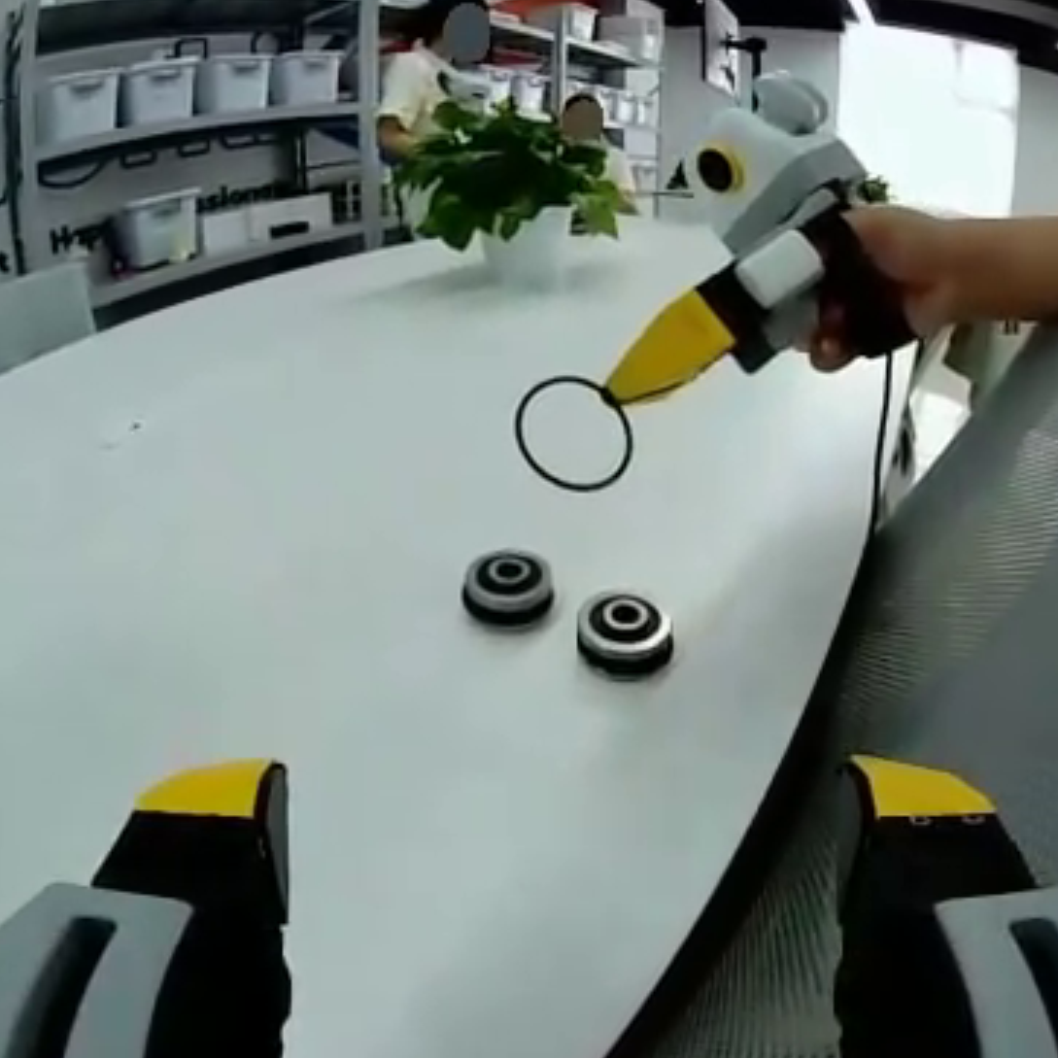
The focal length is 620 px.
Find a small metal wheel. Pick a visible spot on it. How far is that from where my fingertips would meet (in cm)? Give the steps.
Where the fingertips would meet: pixel (606, 776), depth ~ 11.6 cm
Small metal wheel: pixel (505, 581), depth ~ 27.9 cm
Forward = object depth - fingertip depth = 27.9 - 11.6 = 16.3 cm
Right of the fingertips ~ -4.2 cm
Down from the fingertips ~ -1.5 cm
Total distance = sqrt(forward**2 + right**2 + down**2) = sqrt(16.3**2 + (-4.2)**2 + (-1.5)**2) = 16.9 cm
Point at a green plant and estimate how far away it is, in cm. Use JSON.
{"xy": [494, 170], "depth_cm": 82.1}
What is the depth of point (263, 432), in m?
0.461
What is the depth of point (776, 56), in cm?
450.8
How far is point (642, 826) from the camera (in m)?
0.195
